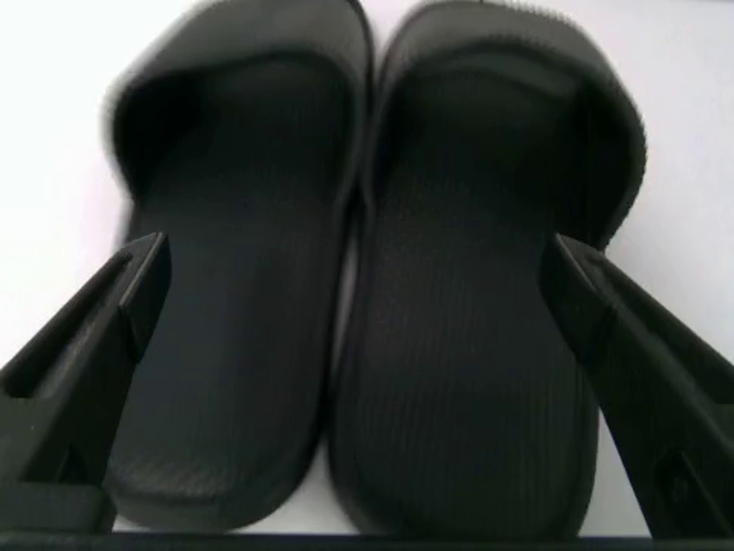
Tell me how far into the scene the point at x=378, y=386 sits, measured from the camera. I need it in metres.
0.163
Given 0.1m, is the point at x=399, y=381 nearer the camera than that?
no
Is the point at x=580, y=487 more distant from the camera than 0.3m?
no
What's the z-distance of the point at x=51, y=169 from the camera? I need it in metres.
0.233
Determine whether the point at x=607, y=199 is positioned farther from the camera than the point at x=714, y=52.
no
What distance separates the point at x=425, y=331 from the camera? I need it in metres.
0.172
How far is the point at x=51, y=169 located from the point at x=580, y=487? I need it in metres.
0.258
